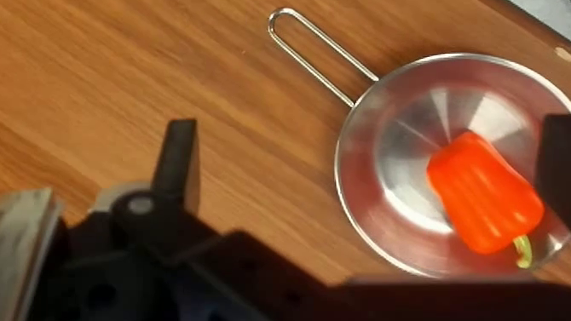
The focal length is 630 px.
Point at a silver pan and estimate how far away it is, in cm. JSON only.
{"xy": [458, 92], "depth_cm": 35.9}
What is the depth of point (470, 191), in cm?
34.1
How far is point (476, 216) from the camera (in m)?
0.338
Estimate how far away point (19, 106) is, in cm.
44.0
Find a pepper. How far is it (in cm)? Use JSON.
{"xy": [492, 203], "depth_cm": 33.5}
